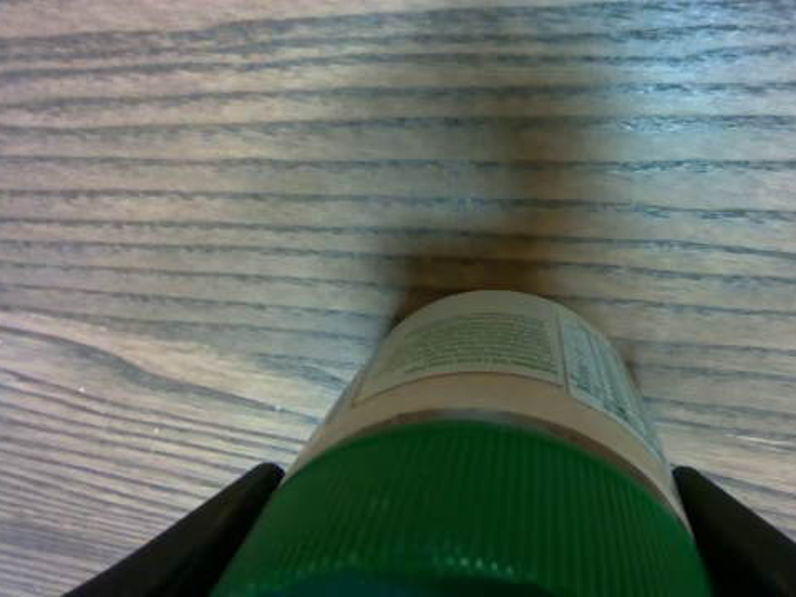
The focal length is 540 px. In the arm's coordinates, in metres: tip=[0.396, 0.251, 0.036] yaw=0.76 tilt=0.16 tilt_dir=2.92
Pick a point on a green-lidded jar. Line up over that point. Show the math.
Green-lidded jar: pixel (478, 483)
Where the gripper would land: (495, 387)
Gap right in the image ≈ 0.003 m
Gap up in the image ≈ 0.023 m (measured in the arm's xy plane; from this camera angle, the point appears below the landing spot)
Image right, in the arm's axes = (cos(yaw), sin(yaw)) = (cos(0.76), sin(0.76)) = (0.725, 0.689)
Image up, in the arm's axes = (-sin(yaw), cos(yaw)) = (-0.689, 0.725)
Move = gap right × image right + gap up × image up = 0.003 × (0.725, 0.689) + 0.023 × (-0.689, 0.725) = (-0.014, 0.019) m
New position = tip + move = (0.396, 0.251) + (-0.014, 0.019) = (0.382, 0.270) m
Distance to move = √((-0.014)² + 0.019²) = 0.024 m
Lined up to begin with (within 0.02 m)? 0.024 ≥ 0.02, so no
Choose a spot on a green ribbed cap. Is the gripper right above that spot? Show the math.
Green ribbed cap: pixel (441, 499)
Where the gripper would land: (495, 387)
Gap right in the image ≈ -0.001 m
Gap up in the image ≈ 0.023 m (measured in the arm's xy plane; from this camera angle, the point appears below the landing spot)
Image right, in the arm's axes = (cos(yaw), sin(yaw)) = (cos(0.76), sin(0.76)) = (0.725, 0.689)
Image up, in the arm's axes = (-sin(yaw), cos(yaw)) = (-0.689, 0.725)
Move = gap right × image right + gap up × image up = -0.001 × (0.725, 0.689) + 0.023 × (-0.689, 0.725) = (-0.017, 0.016) m
New position = tip + move = (0.396, 0.251) + (-0.017, 0.016) = (0.379, 0.267) m
Distance to move = √((-0.017)² + 0.016²) = 0.023 m
Lined up (within 0.02 m)? 0.023 ≥ 0.02, so no
